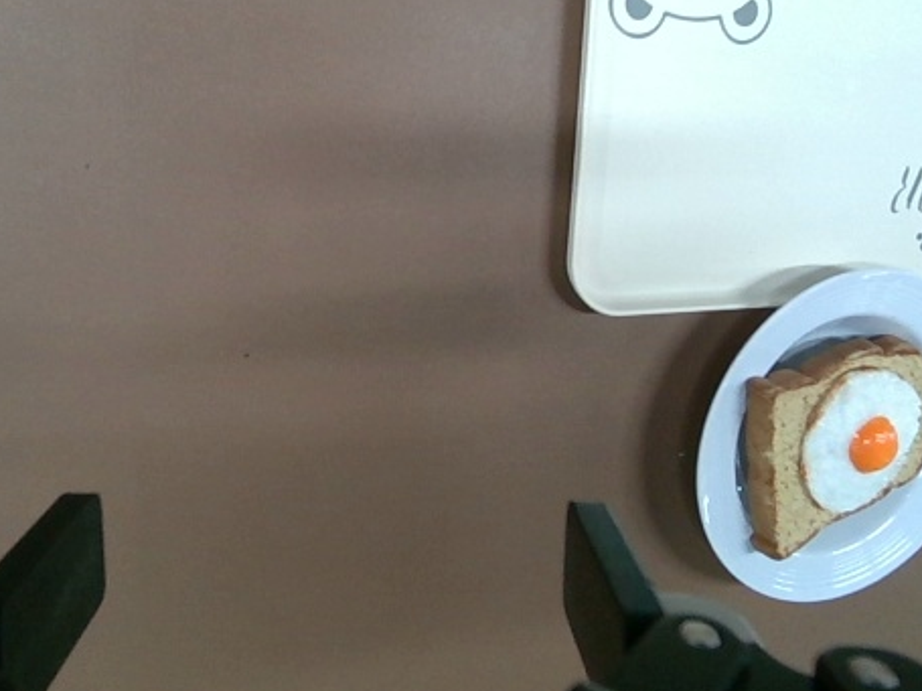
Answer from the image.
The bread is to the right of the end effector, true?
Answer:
Yes
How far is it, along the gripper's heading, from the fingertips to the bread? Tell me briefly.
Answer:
Close to 295 millimetres.
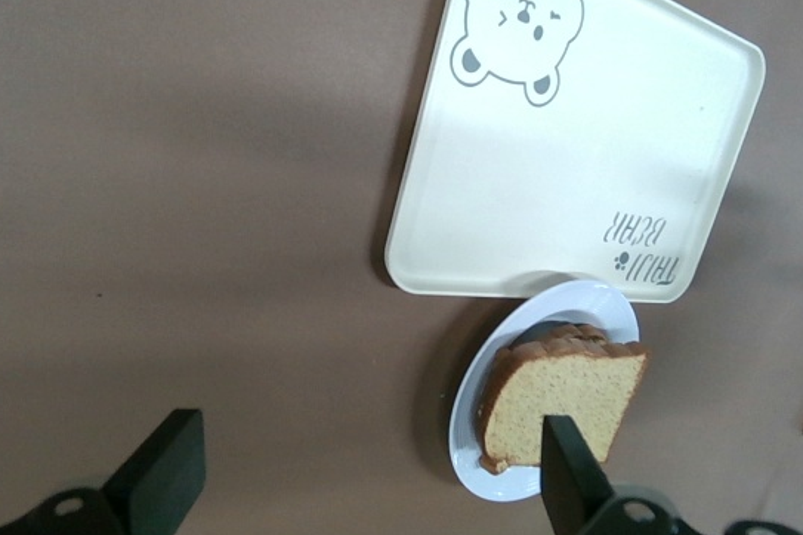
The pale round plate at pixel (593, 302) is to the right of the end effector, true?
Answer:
Yes
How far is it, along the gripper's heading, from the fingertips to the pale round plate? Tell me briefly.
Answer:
Close to 344 millimetres.
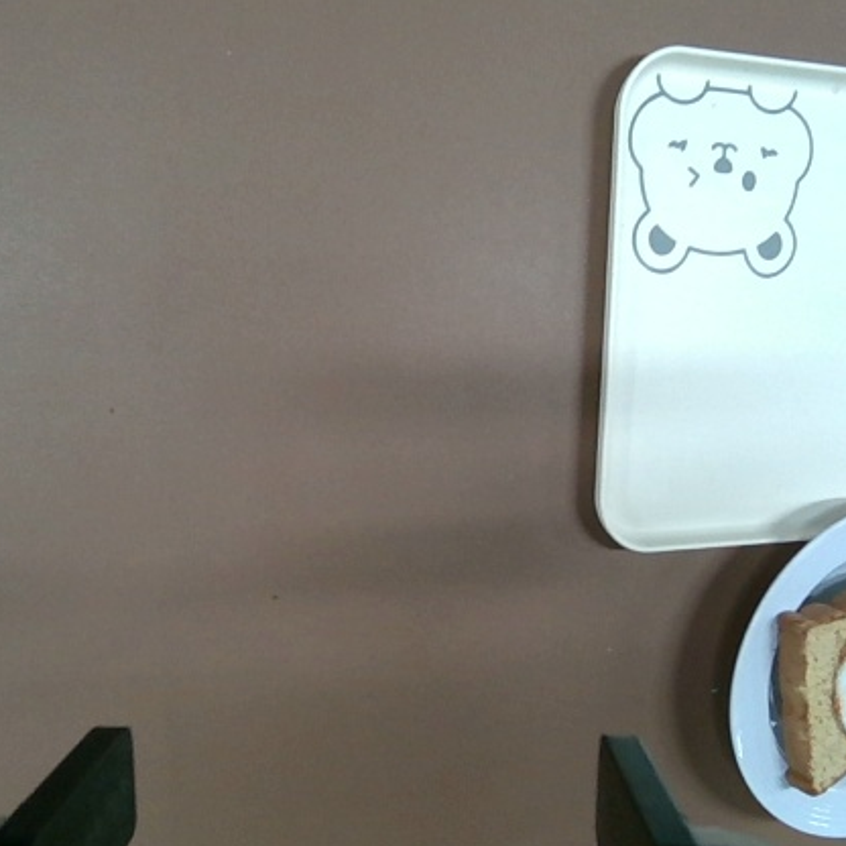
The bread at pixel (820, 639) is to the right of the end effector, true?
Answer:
Yes
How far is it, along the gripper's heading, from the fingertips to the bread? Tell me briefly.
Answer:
Close to 281 millimetres.
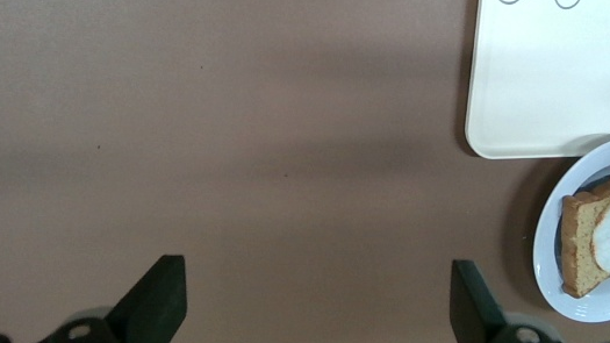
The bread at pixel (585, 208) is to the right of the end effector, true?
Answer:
Yes
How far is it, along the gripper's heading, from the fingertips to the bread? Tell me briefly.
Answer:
Close to 291 millimetres.
